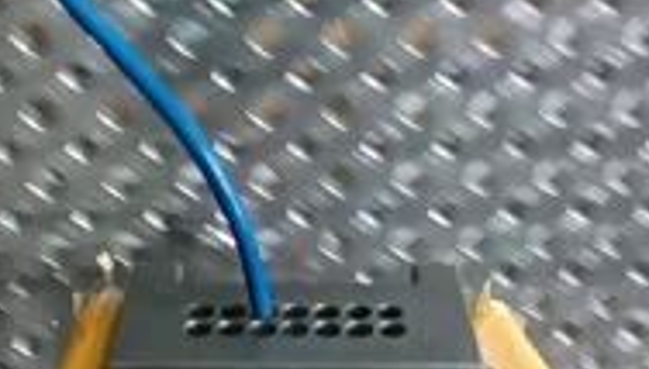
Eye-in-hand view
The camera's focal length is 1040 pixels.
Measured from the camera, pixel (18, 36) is 26.4 cm away.
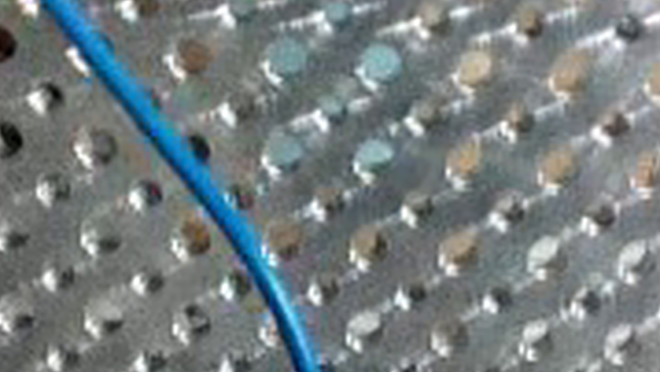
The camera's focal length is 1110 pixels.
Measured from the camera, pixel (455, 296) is 25.1 cm away.
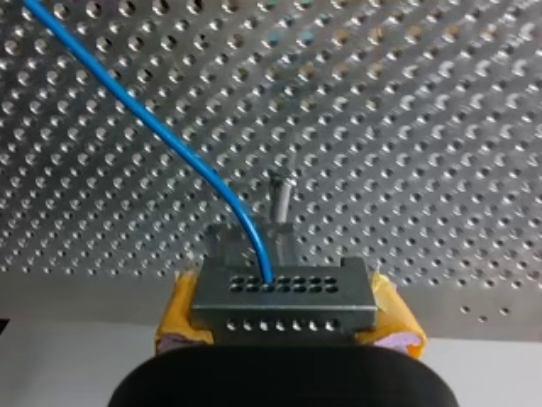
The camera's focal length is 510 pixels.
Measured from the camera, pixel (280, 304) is 11.3 cm away.
